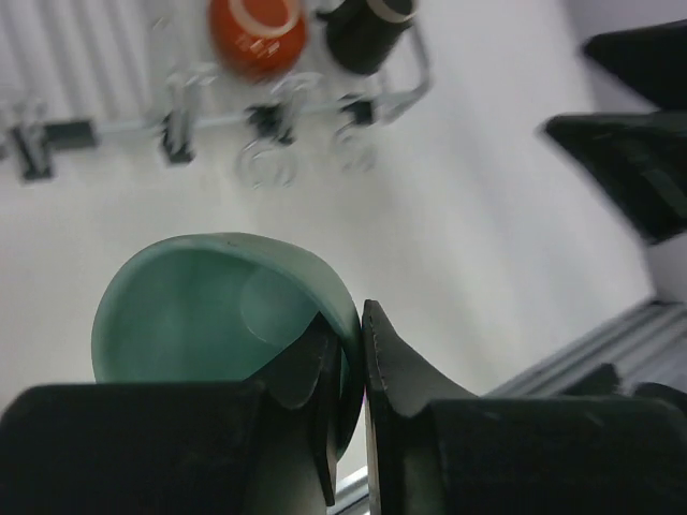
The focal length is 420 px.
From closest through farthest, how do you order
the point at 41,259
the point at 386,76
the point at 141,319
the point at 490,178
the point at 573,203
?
the point at 141,319 → the point at 41,259 → the point at 386,76 → the point at 490,178 → the point at 573,203

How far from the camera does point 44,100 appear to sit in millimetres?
344

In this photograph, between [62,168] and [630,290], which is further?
[630,290]

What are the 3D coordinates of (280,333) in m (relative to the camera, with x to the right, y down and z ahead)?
(-0.029, 0.032, 0.178)

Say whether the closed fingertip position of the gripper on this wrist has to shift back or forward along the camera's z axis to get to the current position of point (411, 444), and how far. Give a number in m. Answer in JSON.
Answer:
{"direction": "back", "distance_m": 0.101}

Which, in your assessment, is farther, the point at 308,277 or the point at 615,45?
the point at 615,45

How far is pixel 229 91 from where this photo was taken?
410 millimetres

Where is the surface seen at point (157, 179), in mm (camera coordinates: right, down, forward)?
(-172, -70, 374)

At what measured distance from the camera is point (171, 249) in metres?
0.123

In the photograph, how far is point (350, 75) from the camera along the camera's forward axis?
45.2cm

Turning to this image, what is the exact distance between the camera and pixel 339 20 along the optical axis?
0.377 metres

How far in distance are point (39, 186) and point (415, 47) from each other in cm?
35.2

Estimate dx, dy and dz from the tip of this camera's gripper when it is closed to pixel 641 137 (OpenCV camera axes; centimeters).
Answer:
(12.9, -7.3, 3.5)

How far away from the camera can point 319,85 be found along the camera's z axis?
0.451 meters

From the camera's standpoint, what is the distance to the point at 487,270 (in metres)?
0.515

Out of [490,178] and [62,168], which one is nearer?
[62,168]

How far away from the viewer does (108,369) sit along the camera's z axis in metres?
0.134

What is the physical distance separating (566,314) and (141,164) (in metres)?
0.539

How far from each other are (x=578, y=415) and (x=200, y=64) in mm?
449

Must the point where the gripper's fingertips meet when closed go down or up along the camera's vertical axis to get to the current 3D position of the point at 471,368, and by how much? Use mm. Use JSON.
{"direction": "down", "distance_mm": 110}

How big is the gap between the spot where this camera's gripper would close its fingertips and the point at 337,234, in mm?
293

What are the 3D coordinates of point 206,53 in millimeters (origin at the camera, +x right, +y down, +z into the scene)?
(-138, -200, 404)

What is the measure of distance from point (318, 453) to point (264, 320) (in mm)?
105

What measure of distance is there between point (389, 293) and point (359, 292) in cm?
3.6

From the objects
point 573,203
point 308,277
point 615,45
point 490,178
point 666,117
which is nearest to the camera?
point 308,277

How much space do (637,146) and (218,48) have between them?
11.90 inches

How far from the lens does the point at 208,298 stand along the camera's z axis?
16.4 centimetres
